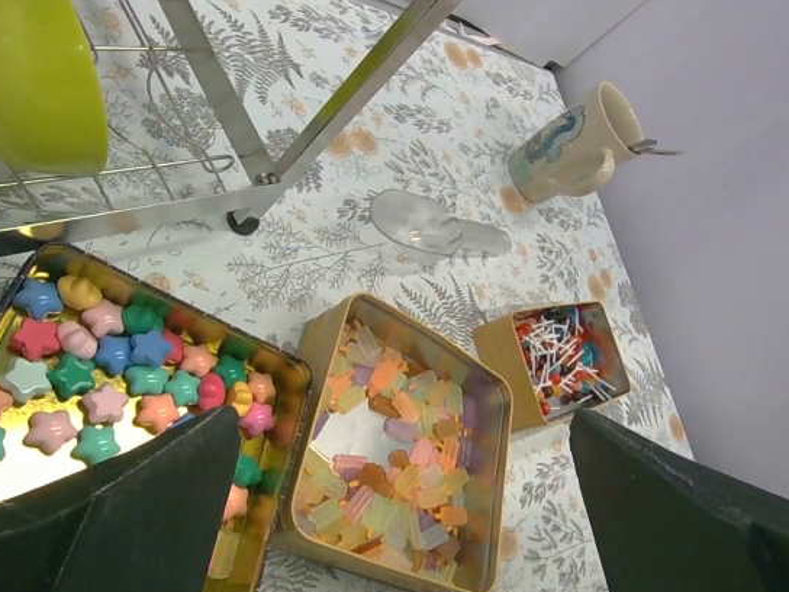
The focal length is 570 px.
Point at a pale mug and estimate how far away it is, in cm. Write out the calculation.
Position in the image: (573, 154)
Endpoints: (522, 195), (632, 111)
Size in pixels = √((632 − 522)² + (195 − 111)²) = 138 px
True size ≈ 16.0 cm
Depth = focal length × true size ÷ size in pixels = 570 × 16.0 ÷ 138 = 66.1 cm
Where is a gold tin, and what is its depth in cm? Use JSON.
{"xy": [415, 340], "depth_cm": 47.1}
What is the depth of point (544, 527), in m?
0.564
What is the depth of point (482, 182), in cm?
67.1
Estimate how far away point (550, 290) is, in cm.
70.1
